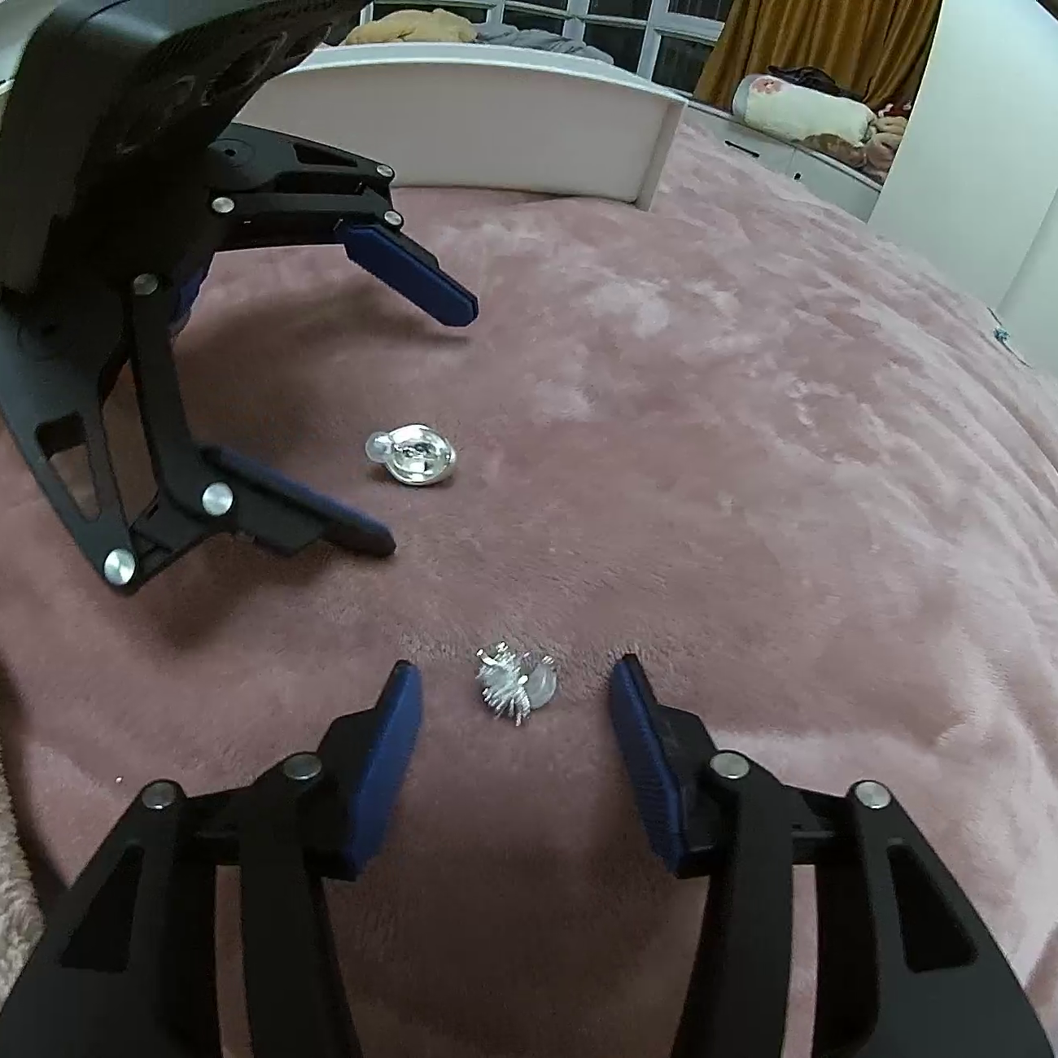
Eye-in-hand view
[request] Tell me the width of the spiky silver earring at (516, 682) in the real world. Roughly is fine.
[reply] 2 cm
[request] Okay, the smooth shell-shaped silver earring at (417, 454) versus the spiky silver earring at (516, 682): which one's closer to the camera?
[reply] The spiky silver earring
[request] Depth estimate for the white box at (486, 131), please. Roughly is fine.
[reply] 24 cm
